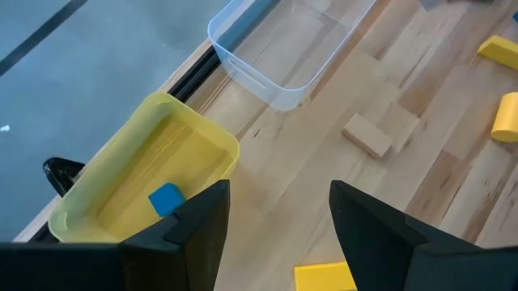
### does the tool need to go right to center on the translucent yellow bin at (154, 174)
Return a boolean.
false

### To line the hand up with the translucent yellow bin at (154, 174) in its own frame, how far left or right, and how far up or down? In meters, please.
left by 0.149 / down by 0.093

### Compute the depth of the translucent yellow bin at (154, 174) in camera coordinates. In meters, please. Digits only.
0.339

